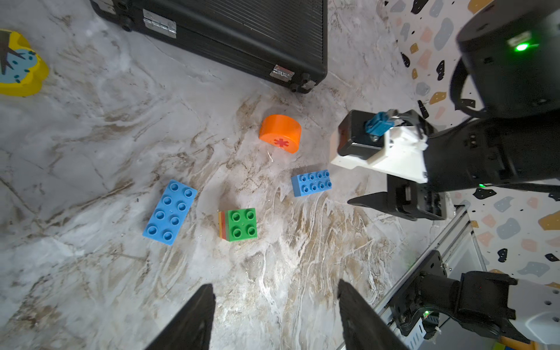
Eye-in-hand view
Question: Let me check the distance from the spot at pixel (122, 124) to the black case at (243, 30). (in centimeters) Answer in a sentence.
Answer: The distance from the spot at pixel (122, 124) to the black case at (243, 30) is 17.9 centimeters.

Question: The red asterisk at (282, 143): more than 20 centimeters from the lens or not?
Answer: yes

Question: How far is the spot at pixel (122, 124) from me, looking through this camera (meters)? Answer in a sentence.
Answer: The estimated depth of the spot at pixel (122, 124) from the camera is 0.228 meters.

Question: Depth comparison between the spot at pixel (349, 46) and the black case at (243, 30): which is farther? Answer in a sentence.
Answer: In terms of distance to the camera, between the spot at pixel (349, 46) and the black case at (243, 30) the larger belongs to the spot at pixel (349, 46).

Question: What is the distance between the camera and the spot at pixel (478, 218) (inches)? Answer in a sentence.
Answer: From the viewpoint of this photo, the spot at pixel (478, 218) is 22.1 inches away.

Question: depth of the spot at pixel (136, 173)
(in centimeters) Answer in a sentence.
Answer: The camera is separated from the spot at pixel (136, 173) by 22.7 centimeters.

